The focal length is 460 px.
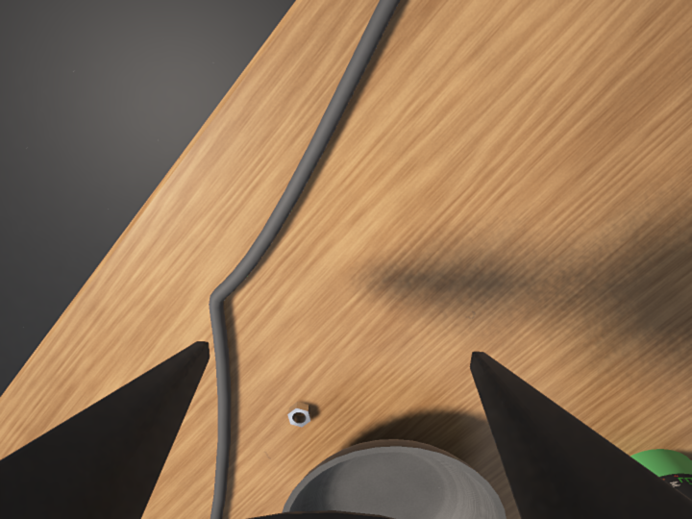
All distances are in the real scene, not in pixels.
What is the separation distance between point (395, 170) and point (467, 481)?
0.485ft

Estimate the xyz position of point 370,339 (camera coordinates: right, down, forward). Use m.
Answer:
(0.011, 0.035, 0.202)

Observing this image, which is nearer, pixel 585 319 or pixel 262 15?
pixel 585 319

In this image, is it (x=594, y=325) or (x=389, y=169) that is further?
(x=594, y=325)

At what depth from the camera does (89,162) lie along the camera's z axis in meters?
1.053

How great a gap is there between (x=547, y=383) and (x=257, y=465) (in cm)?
14.6

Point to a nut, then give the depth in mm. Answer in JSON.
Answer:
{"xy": [299, 419], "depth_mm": 215}

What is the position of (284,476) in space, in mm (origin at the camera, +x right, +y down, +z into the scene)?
(-31, 110, 231)

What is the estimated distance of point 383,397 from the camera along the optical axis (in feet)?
0.697

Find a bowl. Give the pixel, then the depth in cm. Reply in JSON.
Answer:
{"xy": [397, 483], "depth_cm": 22.6}

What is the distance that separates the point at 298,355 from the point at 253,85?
114 mm

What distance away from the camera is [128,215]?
1.096 meters

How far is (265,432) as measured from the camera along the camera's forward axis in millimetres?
221

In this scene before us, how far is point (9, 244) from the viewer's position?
112.8 centimetres

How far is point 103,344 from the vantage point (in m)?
0.205

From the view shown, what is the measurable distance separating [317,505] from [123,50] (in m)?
1.038

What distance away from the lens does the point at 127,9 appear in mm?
939

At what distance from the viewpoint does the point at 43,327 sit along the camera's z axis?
3.969ft
